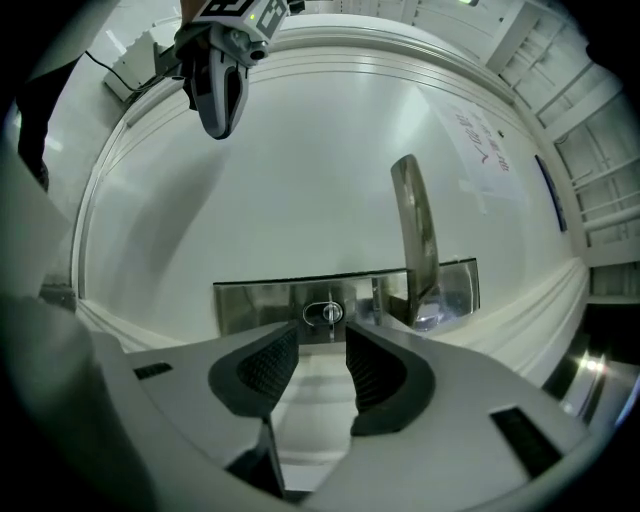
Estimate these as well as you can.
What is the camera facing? It is facing a white door with a metal handle and lock plate.
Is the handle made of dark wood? No, it's shiny metal.
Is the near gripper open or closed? The near gripper is open, with a gap between its jaws.
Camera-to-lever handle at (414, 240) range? 9.2 centimeters.
